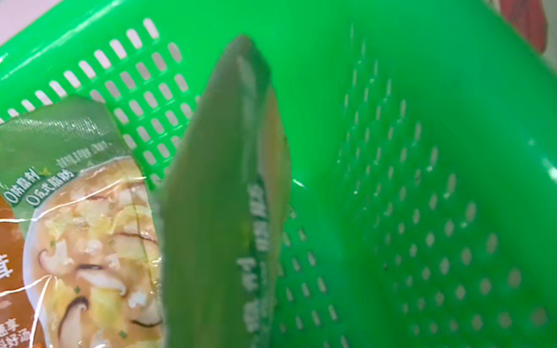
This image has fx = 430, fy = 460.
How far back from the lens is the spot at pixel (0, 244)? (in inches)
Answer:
About 6.4 inches.
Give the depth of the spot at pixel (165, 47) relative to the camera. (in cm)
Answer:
Depth: 16.1 centimetres.
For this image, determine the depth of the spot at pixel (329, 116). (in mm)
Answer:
I'd say 157 millimetres.
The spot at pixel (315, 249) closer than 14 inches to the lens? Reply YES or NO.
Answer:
YES.
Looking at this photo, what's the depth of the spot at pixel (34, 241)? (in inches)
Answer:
The depth is 6.6 inches.
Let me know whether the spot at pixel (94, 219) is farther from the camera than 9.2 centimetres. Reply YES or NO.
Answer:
YES.
